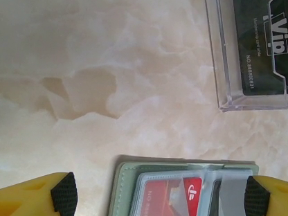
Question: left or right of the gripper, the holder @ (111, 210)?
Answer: Left

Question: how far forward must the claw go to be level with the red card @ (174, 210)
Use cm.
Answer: Roughly 5.3 centimetres

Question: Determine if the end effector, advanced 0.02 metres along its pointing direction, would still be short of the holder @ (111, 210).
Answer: Yes

